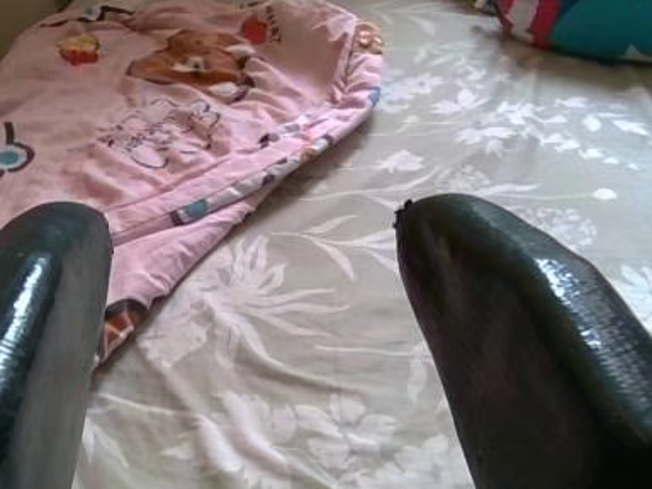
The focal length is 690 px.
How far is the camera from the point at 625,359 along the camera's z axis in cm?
6.4

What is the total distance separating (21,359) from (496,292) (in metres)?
0.049

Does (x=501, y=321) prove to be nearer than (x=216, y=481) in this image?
Yes

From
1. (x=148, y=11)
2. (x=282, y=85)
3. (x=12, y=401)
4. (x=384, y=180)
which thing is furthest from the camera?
(x=148, y=11)

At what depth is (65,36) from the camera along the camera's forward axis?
3.396ft

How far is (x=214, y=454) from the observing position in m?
0.496

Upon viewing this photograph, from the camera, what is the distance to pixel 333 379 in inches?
21.89

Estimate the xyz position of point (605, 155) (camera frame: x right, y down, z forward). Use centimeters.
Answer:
(31.5, -10.1, 81.9)

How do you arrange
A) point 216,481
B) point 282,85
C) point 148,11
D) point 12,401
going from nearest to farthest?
1. point 12,401
2. point 216,481
3. point 282,85
4. point 148,11

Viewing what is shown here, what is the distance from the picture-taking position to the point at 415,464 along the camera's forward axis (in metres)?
0.498

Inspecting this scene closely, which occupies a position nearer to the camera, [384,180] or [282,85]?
[384,180]

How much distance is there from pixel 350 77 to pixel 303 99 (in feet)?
0.219

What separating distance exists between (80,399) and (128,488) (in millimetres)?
435

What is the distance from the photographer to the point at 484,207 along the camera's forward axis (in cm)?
9.0

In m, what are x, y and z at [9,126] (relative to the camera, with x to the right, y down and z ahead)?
(-0.403, -0.150, 0.823)

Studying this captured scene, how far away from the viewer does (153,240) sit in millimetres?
633

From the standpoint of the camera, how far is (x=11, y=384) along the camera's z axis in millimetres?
57

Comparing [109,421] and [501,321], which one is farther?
[109,421]

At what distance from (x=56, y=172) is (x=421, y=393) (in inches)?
18.92

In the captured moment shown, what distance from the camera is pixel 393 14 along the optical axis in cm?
114.0

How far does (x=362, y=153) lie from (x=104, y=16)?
21.65 inches

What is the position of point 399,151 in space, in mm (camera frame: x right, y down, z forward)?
(84, -109, 822)

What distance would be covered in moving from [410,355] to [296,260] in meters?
0.155
